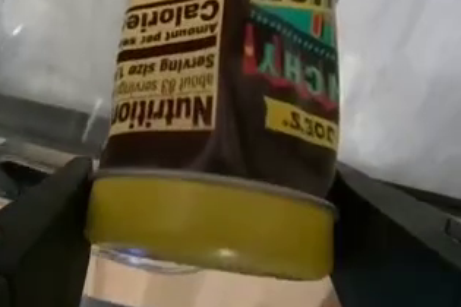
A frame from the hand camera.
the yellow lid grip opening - 1.4 cm
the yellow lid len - 4.3 cm
